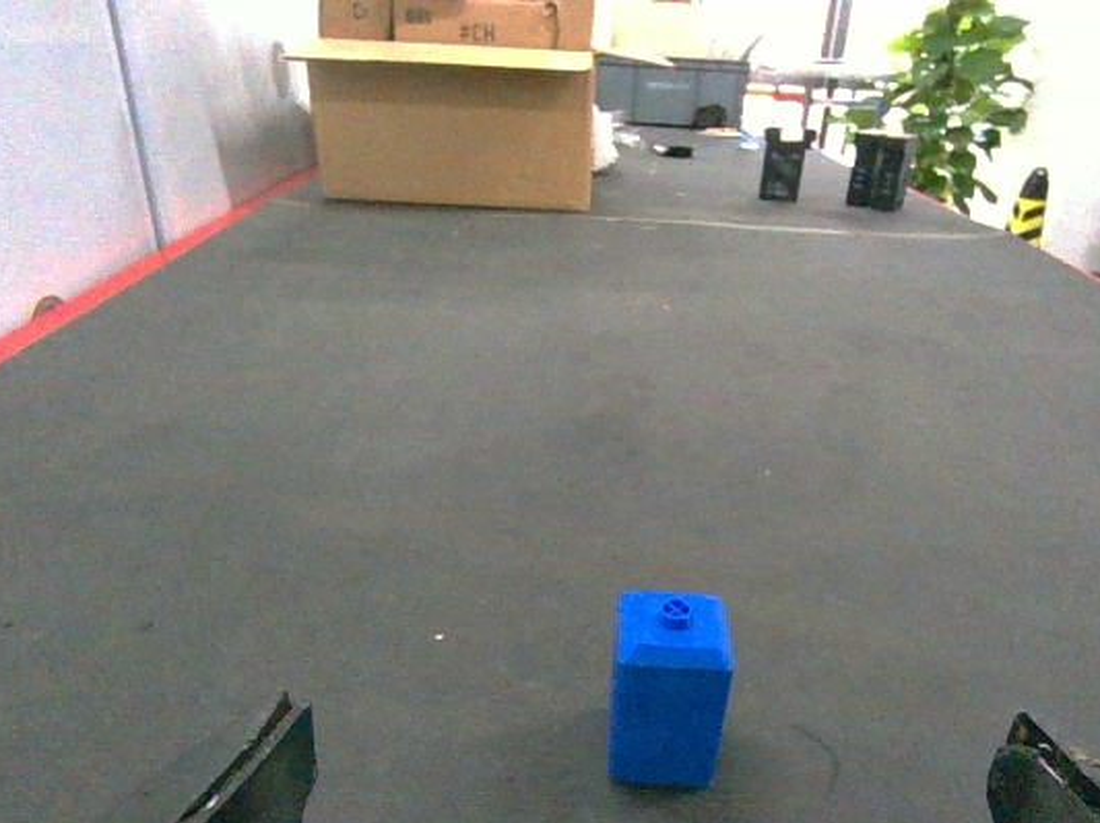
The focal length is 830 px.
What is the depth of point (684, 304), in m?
0.975
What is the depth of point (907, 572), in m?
0.500
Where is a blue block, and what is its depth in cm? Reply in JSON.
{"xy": [671, 675], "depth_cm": 31.7}
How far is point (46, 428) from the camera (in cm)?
62.6
